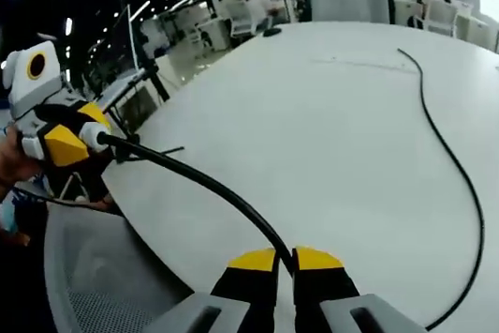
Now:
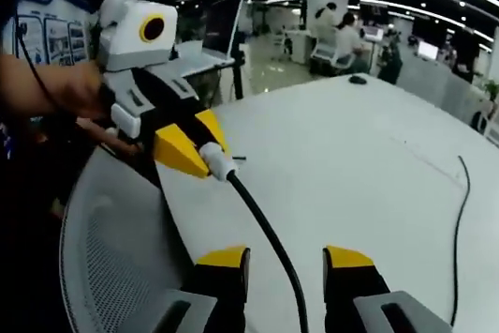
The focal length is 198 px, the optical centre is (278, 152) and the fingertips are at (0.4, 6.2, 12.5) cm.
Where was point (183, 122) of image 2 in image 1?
[66, 120]
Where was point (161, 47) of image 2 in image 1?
[50, 77]
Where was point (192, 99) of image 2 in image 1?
[78, 103]
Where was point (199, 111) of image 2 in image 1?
[82, 106]
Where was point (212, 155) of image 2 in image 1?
[87, 131]
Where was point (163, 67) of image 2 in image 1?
[57, 94]
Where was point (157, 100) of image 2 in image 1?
[50, 117]
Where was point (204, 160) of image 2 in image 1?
[82, 140]
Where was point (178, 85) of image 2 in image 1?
[68, 100]
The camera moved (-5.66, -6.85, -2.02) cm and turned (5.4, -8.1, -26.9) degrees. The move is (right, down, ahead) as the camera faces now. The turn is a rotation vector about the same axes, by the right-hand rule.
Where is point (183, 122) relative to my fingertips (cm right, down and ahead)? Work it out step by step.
In image 1: (66, 120)
Lens distortion: too large to triangulate
Estimated depth ≈ 15.3 cm
Right of the camera ≈ -8.1 cm
Down from the camera ≈ -2.5 cm
From the fingertips = (right, down, depth) - fingertips = (-8.1, -2.5, 15.3) - (0.4, 6.2, 12.5) = (-8.5, -8.7, 2.8) cm
If I closed now, would that point be between the fingertips? no
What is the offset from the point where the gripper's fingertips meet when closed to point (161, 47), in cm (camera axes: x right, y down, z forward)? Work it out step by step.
In image 1: (50, 77)
Lens distortion: too large to triangulate
Estimated depth ≈ 13.9 cm
Right of the camera ≈ -10.7 cm
Down from the camera ≈ -9.6 cm
From the fingertips = (right, down, depth) - fingertips = (-10.7, -9.6, 13.9) - (0.4, 6.2, 12.5) = (-11.1, -15.8, 1.4) cm
If I closed now, would that point be between the fingertips? no
